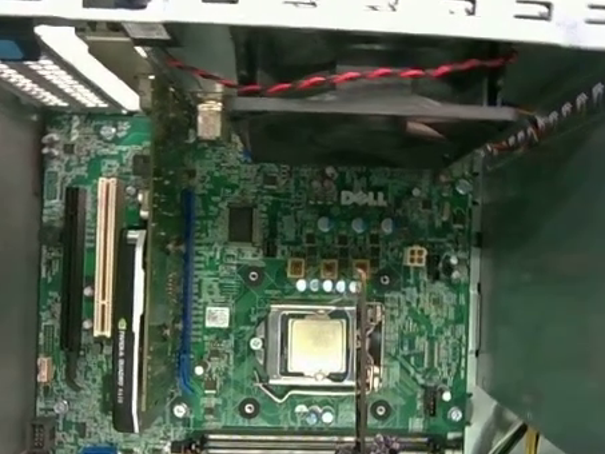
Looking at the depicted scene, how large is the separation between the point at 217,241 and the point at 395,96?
0.550 feet

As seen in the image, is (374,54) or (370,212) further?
(370,212)

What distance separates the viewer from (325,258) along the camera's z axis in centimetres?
30.1

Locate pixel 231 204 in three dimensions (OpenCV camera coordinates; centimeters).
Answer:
(-4.0, -1.2, 30.3)

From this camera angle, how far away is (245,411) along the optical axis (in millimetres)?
296

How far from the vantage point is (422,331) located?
0.982 feet

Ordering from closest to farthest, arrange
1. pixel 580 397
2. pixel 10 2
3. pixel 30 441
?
pixel 10 2 → pixel 580 397 → pixel 30 441

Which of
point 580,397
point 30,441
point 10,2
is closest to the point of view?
point 10,2

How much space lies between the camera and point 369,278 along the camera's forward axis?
30.0 cm

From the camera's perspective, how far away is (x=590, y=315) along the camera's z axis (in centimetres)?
18.4

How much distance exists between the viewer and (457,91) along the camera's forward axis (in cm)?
16.4

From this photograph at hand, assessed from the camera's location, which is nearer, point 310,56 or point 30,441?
point 310,56

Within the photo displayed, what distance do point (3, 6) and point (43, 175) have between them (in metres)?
0.173

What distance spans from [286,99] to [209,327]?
0.174 metres

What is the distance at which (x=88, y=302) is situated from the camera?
29.5cm

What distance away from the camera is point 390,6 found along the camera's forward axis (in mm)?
150

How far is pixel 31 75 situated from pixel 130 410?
0.155 meters

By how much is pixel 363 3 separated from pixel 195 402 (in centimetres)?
23.2

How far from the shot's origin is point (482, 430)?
30.5 cm

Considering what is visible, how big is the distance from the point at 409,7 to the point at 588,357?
13.5 cm

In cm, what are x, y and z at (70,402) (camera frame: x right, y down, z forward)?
(-13.0, 9.9, 29.6)

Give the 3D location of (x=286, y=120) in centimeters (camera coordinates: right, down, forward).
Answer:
(-0.5, -3.4, 17.6)

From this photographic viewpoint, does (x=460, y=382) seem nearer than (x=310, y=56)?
No
